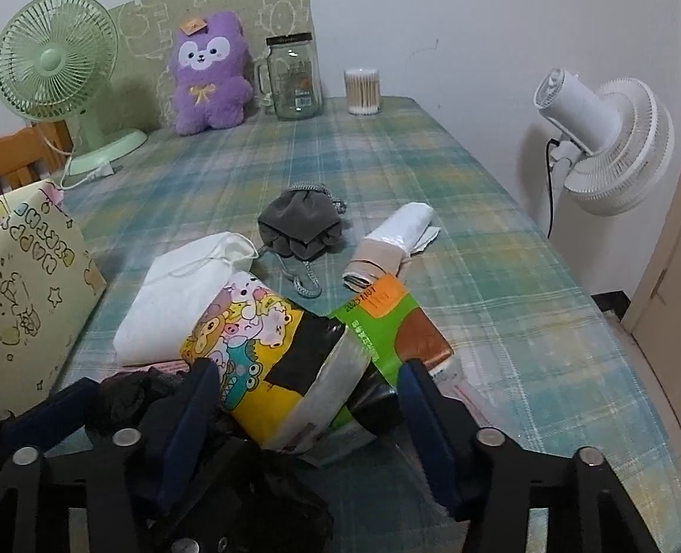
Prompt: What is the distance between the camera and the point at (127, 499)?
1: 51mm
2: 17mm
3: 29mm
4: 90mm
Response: 1: 51mm

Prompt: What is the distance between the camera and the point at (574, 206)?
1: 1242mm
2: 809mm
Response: 2: 809mm

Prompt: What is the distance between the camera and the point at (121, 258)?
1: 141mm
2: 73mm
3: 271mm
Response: 3: 271mm

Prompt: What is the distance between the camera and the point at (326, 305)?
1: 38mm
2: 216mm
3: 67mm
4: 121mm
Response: 2: 216mm

